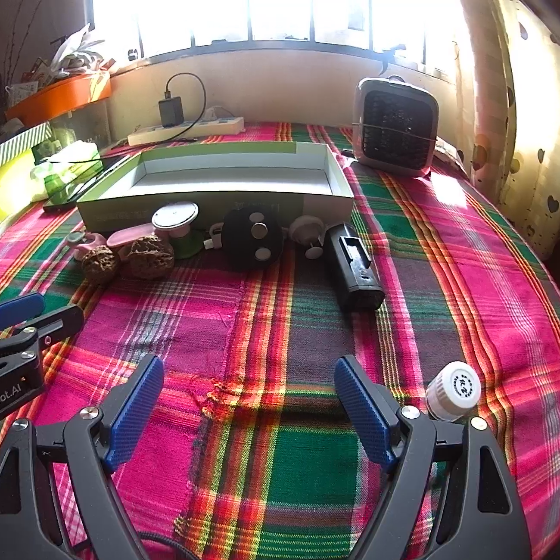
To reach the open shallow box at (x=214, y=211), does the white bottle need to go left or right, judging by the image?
left
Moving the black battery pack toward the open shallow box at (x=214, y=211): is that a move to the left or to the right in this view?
left
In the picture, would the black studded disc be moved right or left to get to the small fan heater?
right
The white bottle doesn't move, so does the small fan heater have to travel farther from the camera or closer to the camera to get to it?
closer
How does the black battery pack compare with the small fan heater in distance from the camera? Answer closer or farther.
closer
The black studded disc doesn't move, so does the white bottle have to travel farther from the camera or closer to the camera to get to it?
farther
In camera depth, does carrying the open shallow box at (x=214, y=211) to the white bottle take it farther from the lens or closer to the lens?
closer
